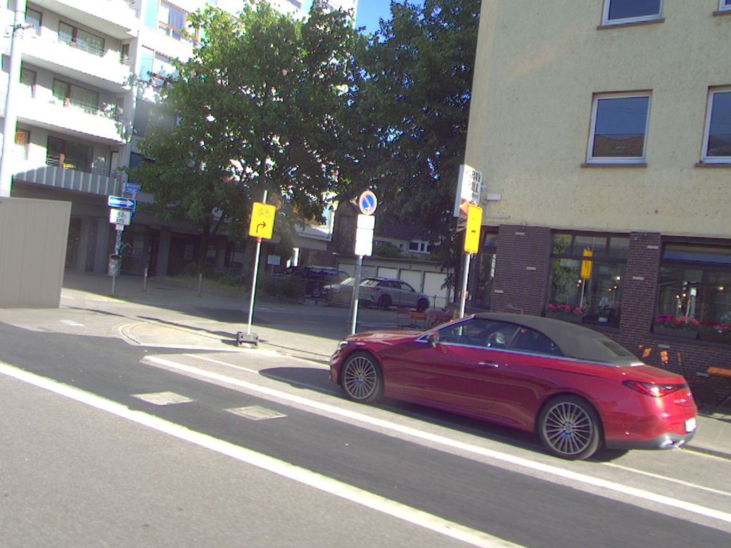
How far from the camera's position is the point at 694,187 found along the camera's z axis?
11.0 metres

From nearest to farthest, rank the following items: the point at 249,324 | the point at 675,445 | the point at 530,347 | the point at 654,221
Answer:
the point at 675,445 < the point at 530,347 < the point at 654,221 < the point at 249,324

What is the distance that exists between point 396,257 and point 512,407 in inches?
1873

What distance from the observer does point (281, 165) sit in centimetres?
2818

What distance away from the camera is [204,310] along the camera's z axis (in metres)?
20.3

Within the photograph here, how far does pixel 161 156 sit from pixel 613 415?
2825 centimetres

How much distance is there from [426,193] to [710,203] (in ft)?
30.0

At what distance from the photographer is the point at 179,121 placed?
34.0 metres

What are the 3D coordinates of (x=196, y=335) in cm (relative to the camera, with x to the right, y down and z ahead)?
(-351, 126, 1335)

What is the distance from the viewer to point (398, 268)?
4568 centimetres

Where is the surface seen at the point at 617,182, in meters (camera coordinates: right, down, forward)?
(4.95, -1.73, 11.86)

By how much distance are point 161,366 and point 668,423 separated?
684 cm

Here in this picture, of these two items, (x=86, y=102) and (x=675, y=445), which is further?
(x=86, y=102)

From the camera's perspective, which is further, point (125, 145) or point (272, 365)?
point (125, 145)

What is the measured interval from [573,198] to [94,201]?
29.0m

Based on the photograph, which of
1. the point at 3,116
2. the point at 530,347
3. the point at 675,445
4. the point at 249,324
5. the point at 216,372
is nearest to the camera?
the point at 675,445

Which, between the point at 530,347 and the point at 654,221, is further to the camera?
the point at 654,221

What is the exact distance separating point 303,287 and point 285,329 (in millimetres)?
11251

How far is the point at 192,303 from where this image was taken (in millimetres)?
22387

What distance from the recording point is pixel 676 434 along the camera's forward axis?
6019mm

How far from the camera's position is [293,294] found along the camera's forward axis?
2760cm

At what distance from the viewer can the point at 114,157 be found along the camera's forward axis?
34771 mm

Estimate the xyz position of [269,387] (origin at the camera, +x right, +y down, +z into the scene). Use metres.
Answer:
(-1.29, 1.49, 8.53)
